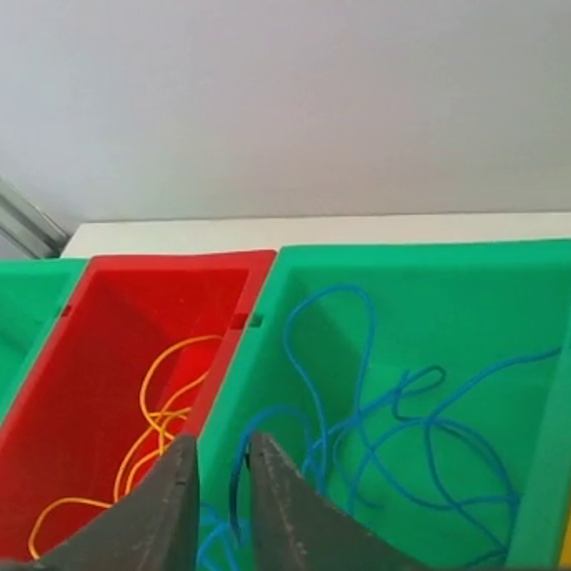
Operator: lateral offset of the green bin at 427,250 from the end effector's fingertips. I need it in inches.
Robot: 2.6 right
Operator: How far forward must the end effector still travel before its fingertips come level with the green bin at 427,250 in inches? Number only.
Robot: 3.4
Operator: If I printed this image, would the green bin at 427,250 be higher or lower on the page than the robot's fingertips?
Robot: higher
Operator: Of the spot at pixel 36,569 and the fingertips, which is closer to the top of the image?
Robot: the fingertips
